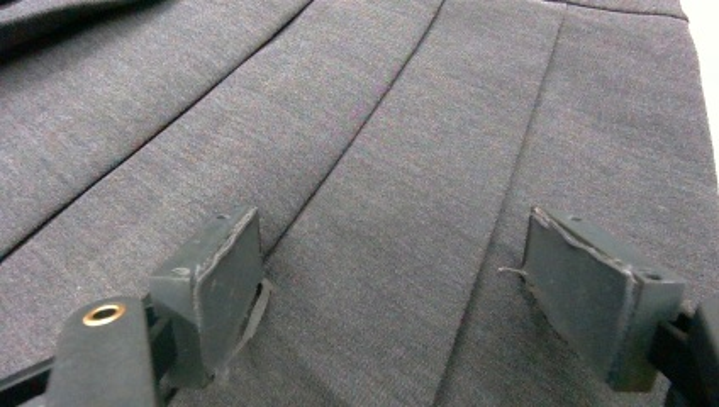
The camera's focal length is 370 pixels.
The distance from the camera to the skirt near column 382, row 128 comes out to 0.150 metres.
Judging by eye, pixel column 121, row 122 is 0.154 metres from the camera.
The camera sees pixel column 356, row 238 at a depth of 0.120 metres.
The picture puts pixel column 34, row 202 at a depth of 0.133 metres.
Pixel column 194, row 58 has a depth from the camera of 0.171 metres.
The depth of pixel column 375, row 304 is 0.103 metres.
